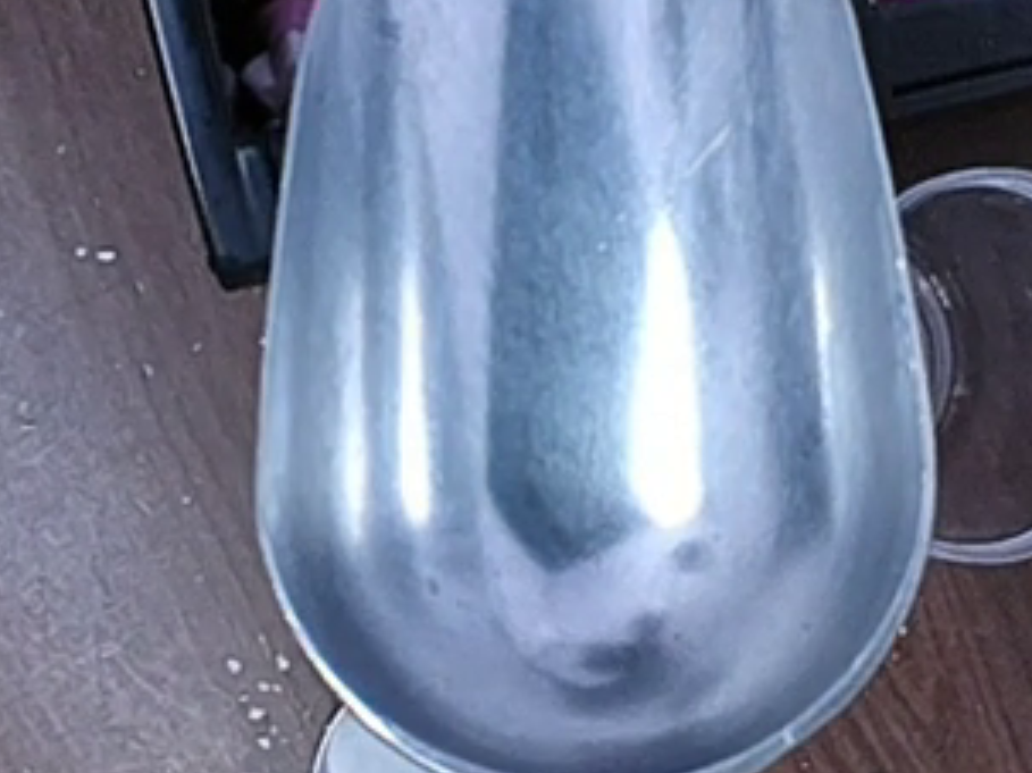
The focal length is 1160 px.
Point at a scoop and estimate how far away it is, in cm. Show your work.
Pixel: (590, 468)
Opposite edges: (260, 444), (928, 444)
Apparent size = 928 - 260 = 668 px
Physical size ≈ 5.7 cm
Distance from the camera = focal length × physical size / apparent size = 1160 × 5.7 / 668 = 9.9 cm
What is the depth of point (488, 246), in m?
0.109
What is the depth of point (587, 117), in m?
0.113
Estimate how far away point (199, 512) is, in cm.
28.9
